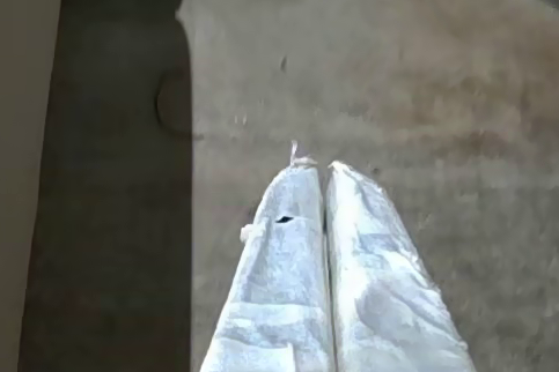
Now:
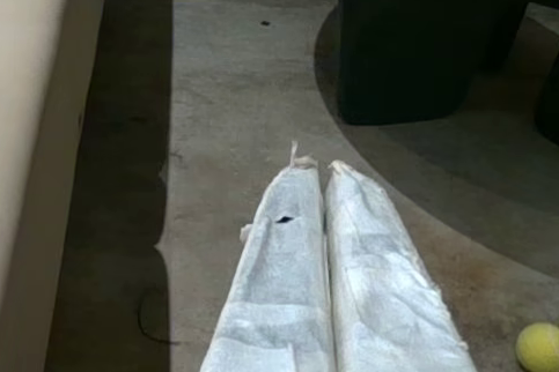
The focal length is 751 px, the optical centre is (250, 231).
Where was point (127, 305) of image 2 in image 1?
[143, 91]
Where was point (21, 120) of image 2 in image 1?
out of view
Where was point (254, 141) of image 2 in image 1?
out of view
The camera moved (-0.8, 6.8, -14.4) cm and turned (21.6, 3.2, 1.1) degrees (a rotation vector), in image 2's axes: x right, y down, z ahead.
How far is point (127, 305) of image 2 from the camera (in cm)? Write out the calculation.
In image 1: (143, 91)
Lens distortion: small
Corrected for the turn = (143, 91) rotated by (-21.6, -3.2, -1.1) degrees = (99, 380)
Parallax in y = 380 - 305 = 75 px
Pixels from centre = 380 - 231 = 149 px
Depth = (focal length * move down - pixels from centre * move ahead) / parallax = (751 * 6.8 - 149 * (-14.4)) / 75 = (5106.8 - (-2145.6)) / 75 = 7252.4 / 75 = 96.7 cm
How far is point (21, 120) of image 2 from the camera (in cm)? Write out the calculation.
In image 1: out of view, so can't triangulate
Estimated depth ~ 53.6 cm
